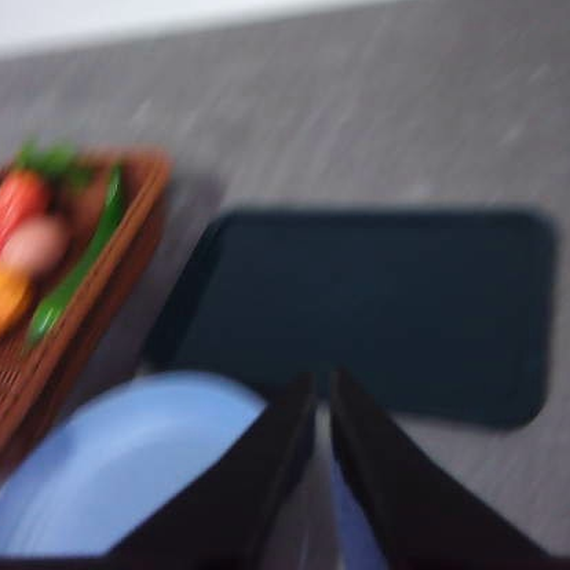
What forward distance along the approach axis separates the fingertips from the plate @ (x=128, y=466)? approximately 20.7 centimeters
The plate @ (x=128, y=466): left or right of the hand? left
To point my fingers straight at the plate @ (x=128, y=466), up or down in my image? down
